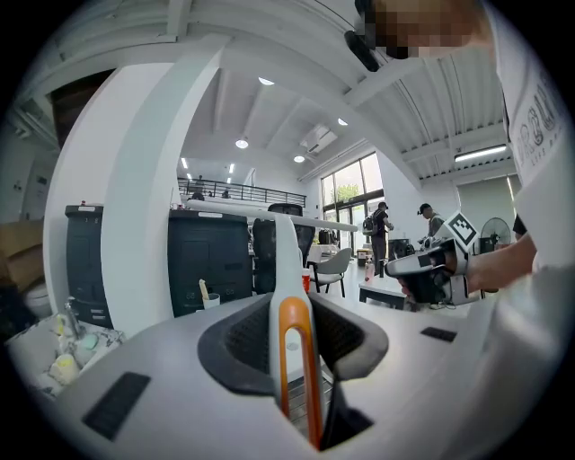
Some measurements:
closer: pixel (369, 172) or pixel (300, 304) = pixel (300, 304)
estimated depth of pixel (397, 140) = 1.79 m
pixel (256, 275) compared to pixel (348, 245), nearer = pixel (256, 275)
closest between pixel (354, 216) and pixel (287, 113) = pixel (287, 113)
